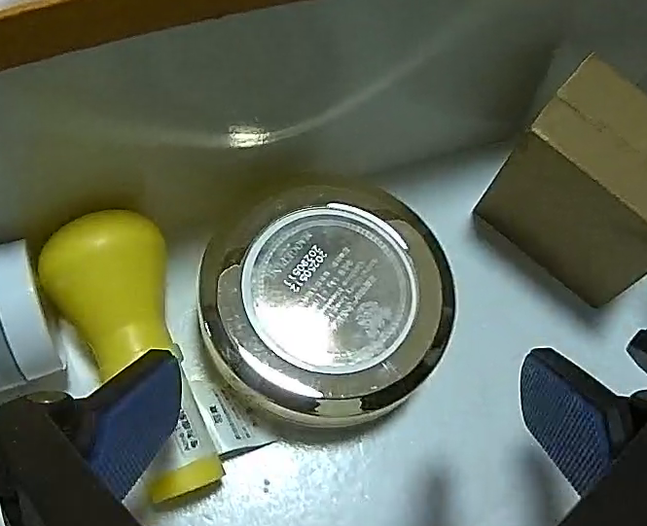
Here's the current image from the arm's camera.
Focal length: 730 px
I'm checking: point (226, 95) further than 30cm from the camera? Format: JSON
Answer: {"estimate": false}
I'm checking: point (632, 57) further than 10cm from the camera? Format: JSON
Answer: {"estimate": true}
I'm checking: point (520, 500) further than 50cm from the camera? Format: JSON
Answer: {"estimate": false}
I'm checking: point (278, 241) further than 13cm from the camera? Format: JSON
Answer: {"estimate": true}
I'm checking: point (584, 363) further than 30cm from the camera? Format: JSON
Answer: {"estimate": false}
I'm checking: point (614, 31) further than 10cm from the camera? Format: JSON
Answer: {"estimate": true}
